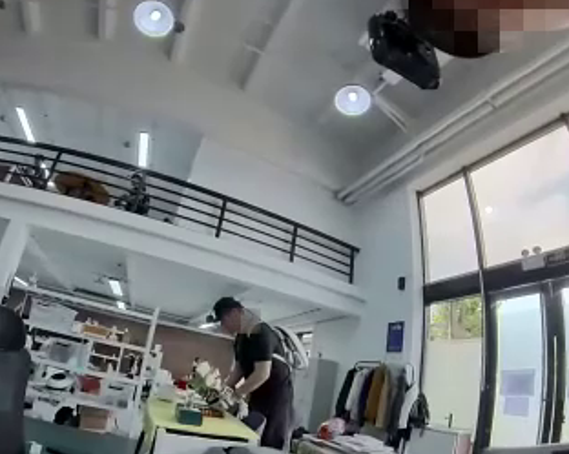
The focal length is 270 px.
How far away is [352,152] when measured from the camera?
6144 millimetres

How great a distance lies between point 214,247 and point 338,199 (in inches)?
120.96

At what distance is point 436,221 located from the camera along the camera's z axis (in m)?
4.561

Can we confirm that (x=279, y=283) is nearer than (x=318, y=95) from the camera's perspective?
Yes

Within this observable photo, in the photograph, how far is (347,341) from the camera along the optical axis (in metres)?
4.531

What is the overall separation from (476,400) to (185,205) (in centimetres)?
481.5

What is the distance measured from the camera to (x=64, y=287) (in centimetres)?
558.2

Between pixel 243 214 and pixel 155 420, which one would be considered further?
pixel 243 214

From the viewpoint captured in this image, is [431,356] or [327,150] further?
[327,150]

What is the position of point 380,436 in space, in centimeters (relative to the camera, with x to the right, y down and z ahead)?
(142.1, 264.1, 293.7)

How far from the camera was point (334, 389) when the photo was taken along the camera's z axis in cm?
410.9

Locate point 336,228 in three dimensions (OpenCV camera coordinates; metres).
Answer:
(0.995, 0.020, 5.473)

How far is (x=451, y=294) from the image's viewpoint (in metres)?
3.699

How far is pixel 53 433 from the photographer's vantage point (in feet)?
5.748

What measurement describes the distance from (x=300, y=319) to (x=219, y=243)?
9.543ft

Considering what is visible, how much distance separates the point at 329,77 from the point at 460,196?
9.353 feet

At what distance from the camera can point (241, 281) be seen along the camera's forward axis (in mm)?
3746

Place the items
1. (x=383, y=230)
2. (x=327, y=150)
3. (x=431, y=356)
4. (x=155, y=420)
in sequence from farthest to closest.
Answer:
(x=327, y=150) > (x=383, y=230) > (x=431, y=356) > (x=155, y=420)

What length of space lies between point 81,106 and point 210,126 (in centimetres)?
297.3

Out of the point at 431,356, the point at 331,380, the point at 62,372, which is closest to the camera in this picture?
the point at 62,372

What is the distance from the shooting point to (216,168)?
15.909 ft

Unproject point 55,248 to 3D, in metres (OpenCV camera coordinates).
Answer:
(-3.644, 0.122, 3.568)

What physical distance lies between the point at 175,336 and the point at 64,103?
6.743m
